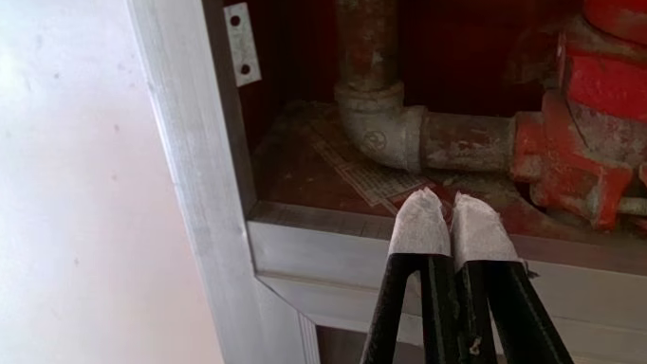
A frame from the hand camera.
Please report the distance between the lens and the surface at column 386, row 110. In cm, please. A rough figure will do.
36 centimeters

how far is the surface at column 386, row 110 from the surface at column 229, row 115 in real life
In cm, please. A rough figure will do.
10 centimeters

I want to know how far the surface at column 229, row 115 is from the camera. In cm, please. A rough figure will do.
31 centimeters

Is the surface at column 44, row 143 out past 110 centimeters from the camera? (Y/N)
N

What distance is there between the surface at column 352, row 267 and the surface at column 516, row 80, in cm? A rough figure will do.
18 centimeters

